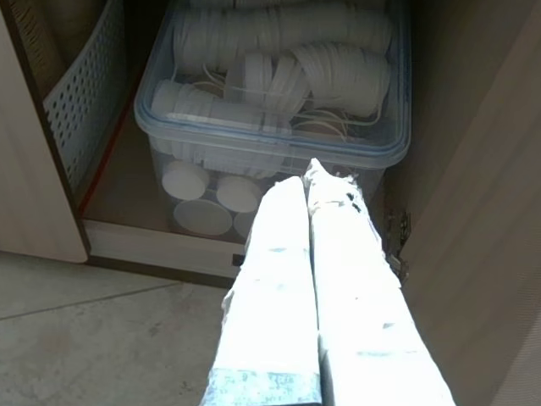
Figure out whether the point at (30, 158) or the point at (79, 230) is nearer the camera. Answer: The point at (30, 158).
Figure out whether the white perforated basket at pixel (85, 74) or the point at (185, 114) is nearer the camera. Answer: The point at (185, 114).
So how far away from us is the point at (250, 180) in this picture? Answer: About 67.5 cm.
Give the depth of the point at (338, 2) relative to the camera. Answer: About 75.2 cm.
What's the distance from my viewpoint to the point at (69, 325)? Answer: About 75.9 cm.
